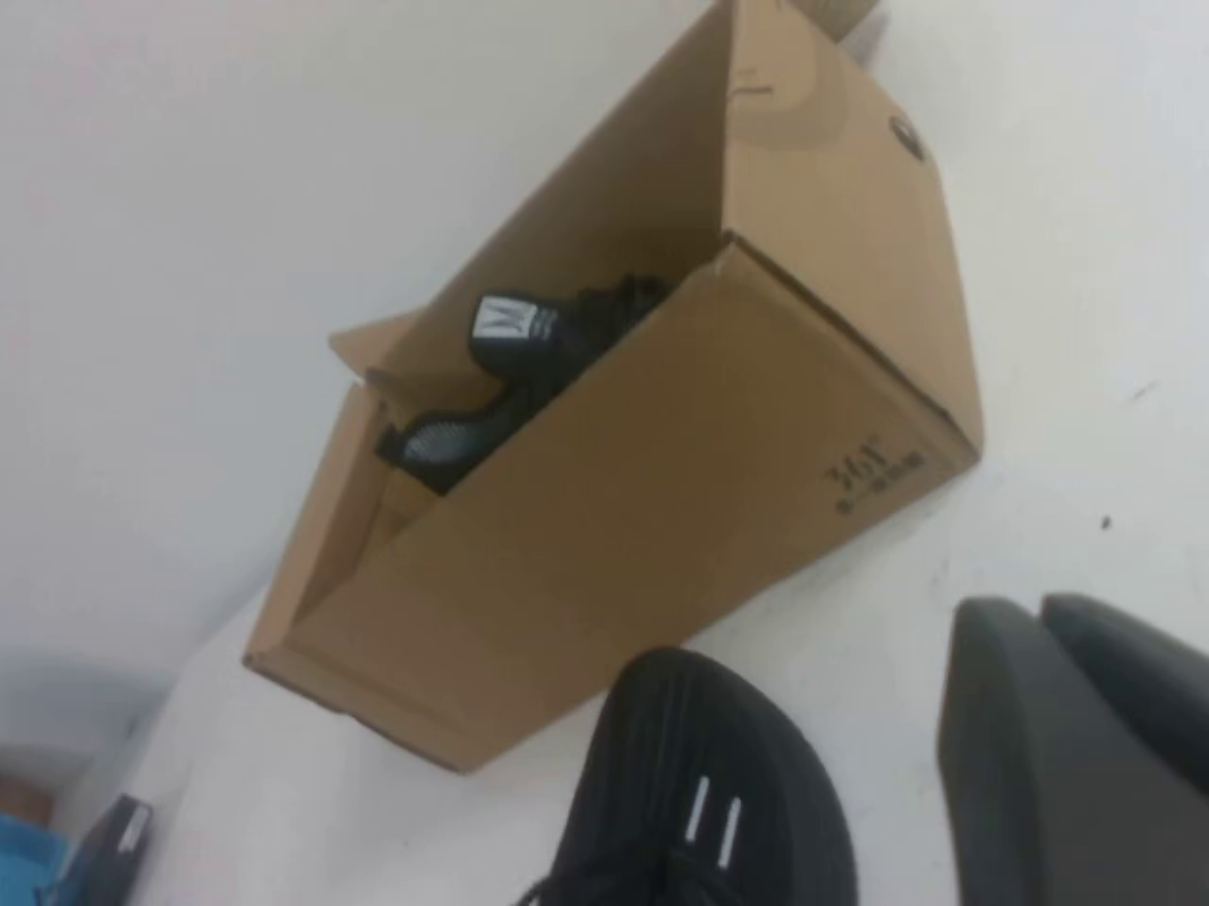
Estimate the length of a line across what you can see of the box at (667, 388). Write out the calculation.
Physical size ≈ 36.9 cm
Opposite edges: (313, 701), (929, 157)
Size in pixels = √((929 - 313)² + (701 - 157)²) = 822 px
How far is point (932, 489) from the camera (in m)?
0.406
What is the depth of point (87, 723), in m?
1.296
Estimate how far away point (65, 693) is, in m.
1.254
